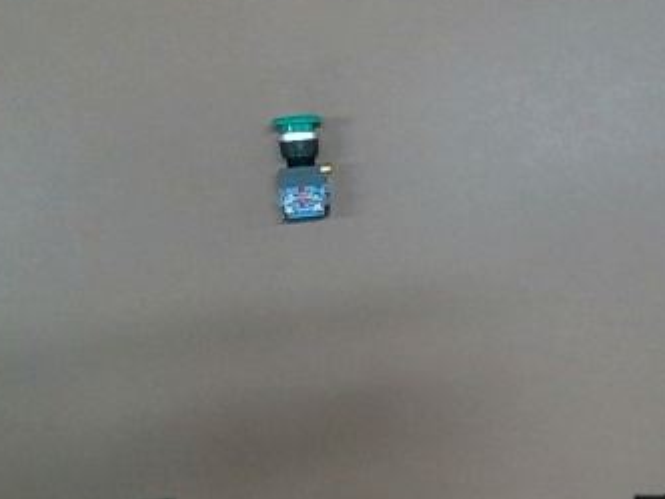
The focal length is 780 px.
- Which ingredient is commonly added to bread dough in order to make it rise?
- Yeast
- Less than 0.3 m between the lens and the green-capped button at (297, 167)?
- No
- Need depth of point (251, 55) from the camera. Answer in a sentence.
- Seen from the camera, point (251, 55) lies at a depth of 0.623 m.
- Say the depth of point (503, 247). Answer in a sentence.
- Point (503, 247) lies at roughly 0.604 m from the camera.
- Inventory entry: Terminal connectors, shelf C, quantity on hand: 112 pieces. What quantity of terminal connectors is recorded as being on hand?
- The recorded quantity on hand is 112 pieces.
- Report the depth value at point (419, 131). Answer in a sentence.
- From where the picture was taken, point (419, 131) is about 0.607 m away.
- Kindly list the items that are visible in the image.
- The visible items are a green-capped push-button switch, the plain surface beneath it and a small dark patch at the bottom right corner.
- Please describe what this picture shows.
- The picture shows a push-button switch with a green cap, a black neck and a bluish, partly transparent contact block, lying on a plain brownish-grey surface.
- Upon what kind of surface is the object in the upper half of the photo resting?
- It is resting on a plain, brownish-grey surface.
